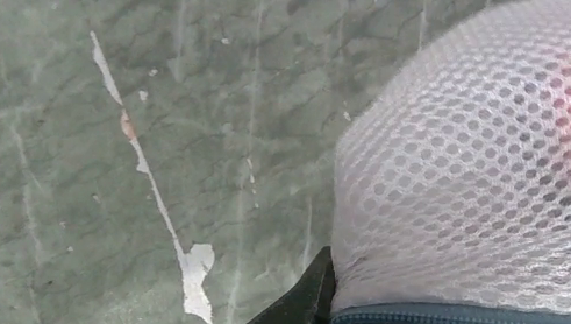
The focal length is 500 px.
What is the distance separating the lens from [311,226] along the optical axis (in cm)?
21.6

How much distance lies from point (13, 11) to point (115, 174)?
5.9 centimetres

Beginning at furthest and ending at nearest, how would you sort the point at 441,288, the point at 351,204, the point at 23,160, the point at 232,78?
the point at 232,78, the point at 23,160, the point at 351,204, the point at 441,288

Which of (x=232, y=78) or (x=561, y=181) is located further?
(x=232, y=78)

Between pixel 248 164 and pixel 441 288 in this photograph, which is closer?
pixel 441 288

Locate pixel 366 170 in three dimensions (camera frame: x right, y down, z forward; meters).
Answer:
(0.020, 0.002, 0.121)

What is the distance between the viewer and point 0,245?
17.9cm

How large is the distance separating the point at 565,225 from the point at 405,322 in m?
0.041

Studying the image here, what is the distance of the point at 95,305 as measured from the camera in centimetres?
19.0

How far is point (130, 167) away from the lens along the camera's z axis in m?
0.190

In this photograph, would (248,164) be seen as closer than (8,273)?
No

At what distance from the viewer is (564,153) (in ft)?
0.341

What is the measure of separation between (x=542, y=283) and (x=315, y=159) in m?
0.133

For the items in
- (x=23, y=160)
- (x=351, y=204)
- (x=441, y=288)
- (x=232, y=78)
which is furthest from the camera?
(x=232, y=78)

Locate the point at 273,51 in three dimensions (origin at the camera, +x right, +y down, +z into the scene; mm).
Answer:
(-4, -43, 205)

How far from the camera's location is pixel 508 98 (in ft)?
0.376

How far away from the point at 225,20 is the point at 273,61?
0.023 m

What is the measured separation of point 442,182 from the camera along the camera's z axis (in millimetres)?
110

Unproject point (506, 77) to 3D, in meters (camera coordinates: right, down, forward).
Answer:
(0.054, -0.021, 0.118)

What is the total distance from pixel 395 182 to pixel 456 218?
0.66 inches

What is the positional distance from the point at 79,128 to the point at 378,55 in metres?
0.122

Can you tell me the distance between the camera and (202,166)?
7.84 inches

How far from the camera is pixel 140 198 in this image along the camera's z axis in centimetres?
19.2
